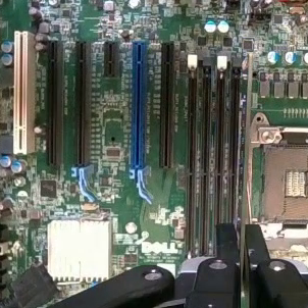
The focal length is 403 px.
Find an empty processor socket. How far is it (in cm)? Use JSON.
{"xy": [297, 180], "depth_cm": 29.6}
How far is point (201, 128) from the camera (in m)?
0.293
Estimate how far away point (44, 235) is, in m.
0.297
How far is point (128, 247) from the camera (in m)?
0.298
